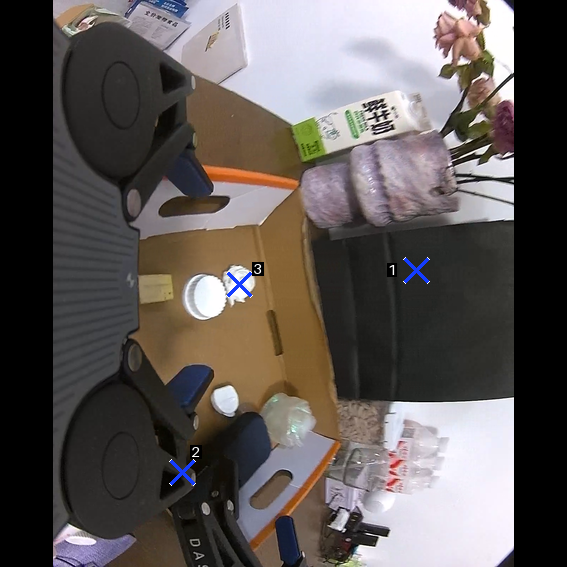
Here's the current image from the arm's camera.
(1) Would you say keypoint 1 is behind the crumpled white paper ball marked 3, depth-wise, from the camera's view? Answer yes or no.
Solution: yes
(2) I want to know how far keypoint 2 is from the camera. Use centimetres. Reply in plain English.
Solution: Looking through the camera, keypoint 2 is about 7.2 centimeters away.
